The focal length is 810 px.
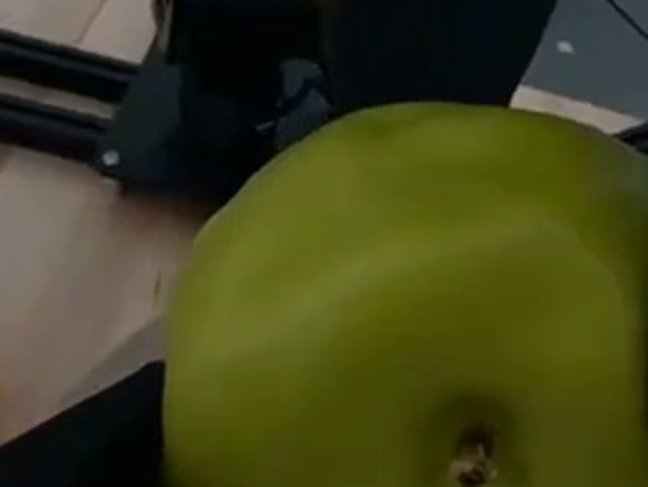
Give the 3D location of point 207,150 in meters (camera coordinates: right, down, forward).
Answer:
(-0.063, -0.051, 0.451)

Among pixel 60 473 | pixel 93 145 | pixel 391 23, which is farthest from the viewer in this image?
pixel 93 145

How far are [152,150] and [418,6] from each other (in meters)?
0.309

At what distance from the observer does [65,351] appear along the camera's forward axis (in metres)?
0.403

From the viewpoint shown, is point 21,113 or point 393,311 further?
point 21,113

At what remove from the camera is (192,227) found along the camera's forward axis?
47.2 cm

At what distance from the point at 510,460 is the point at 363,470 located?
0.015 metres

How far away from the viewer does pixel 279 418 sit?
80 mm

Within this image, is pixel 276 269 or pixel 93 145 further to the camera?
pixel 93 145

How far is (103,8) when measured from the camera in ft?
1.904

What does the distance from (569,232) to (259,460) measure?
0.039 meters

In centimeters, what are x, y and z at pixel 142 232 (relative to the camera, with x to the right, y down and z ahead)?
(-10.1, -0.6, 46.2)

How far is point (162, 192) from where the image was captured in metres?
0.452

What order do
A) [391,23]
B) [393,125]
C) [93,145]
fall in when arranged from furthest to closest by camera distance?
[93,145], [391,23], [393,125]

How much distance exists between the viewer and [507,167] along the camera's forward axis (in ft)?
0.270

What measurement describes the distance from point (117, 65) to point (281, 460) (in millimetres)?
465

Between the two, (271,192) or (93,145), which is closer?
(271,192)

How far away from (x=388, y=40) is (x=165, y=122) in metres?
0.310

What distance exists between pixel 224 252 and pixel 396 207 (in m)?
0.021

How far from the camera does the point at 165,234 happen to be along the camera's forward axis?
0.464 m

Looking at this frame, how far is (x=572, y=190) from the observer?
0.080 m

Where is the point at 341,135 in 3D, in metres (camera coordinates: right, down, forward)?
(0.002, -0.013, 0.095)

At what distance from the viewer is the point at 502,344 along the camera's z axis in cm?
7.7
